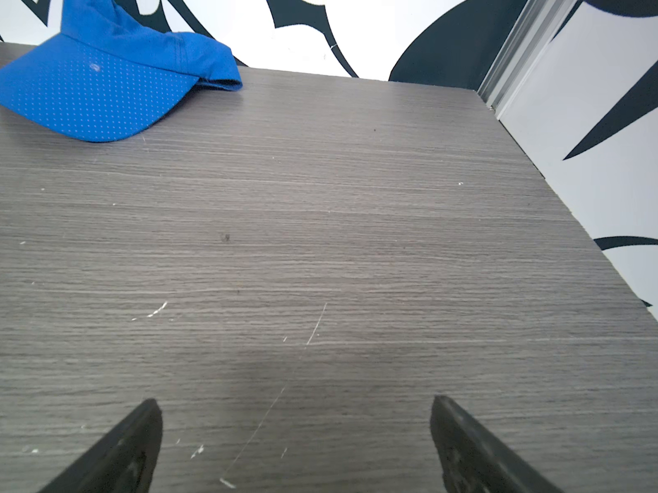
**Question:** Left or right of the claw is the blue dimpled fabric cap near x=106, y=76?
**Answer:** Left.

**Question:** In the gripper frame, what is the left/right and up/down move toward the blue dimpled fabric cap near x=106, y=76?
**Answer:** Left: 16.2 centimetres; up: 10.6 centimetres.

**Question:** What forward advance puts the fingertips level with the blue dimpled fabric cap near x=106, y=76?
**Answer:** 21.8 centimetres.

